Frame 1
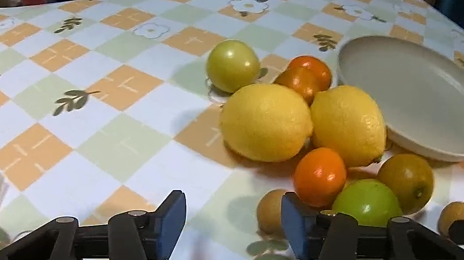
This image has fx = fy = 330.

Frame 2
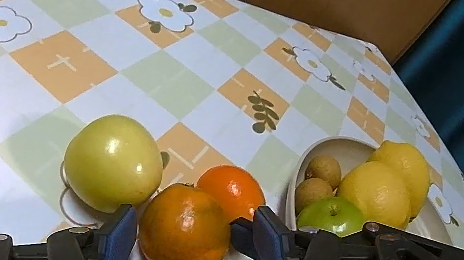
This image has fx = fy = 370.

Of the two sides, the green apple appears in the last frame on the left.
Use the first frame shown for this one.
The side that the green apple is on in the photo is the right.
